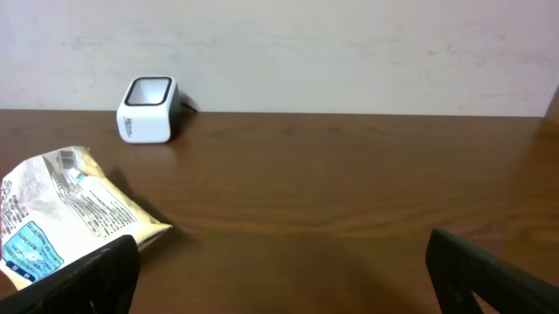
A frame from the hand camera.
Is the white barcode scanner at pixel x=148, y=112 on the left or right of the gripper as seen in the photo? left
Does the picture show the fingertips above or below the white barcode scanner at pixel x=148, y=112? below
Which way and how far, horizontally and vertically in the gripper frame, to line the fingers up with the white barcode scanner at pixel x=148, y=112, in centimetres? left: 21.4, then down: 5.8
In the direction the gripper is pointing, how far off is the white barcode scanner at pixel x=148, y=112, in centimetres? 38.1
